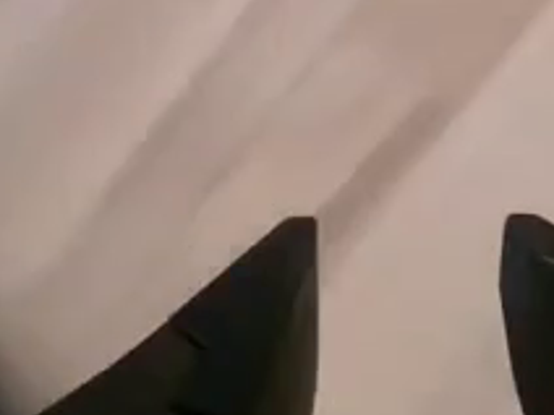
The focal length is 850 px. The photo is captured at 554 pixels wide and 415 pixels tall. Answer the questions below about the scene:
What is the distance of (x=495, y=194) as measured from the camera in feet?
0.79

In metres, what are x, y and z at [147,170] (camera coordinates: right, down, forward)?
(-0.042, -0.013, 0.282)

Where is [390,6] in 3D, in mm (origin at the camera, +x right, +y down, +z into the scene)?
(36, -63, 259)

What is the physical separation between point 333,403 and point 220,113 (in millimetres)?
97

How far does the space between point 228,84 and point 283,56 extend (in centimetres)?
2.1

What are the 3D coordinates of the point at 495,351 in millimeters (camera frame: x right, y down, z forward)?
(60, 39, 236)

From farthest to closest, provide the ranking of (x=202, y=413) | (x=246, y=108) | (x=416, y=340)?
(x=246, y=108) > (x=416, y=340) > (x=202, y=413)

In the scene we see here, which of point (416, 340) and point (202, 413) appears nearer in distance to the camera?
point (202, 413)

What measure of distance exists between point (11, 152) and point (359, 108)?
0.13 m

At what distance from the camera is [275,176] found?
26.6cm

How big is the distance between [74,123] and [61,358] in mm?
78

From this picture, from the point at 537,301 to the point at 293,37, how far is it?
0.630ft

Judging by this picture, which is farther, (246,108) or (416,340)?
(246,108)

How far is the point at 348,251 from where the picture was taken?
0.25m

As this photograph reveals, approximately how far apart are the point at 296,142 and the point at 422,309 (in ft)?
0.21

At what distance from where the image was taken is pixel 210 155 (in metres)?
0.28

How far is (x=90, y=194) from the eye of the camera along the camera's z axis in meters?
0.29

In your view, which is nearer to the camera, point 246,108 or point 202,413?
point 202,413

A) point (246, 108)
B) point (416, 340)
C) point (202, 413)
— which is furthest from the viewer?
point (246, 108)

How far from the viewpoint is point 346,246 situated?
10.03 inches

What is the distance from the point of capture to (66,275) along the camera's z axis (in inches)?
11.32

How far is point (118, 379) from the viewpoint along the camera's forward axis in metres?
0.07

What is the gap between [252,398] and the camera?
0.07 m
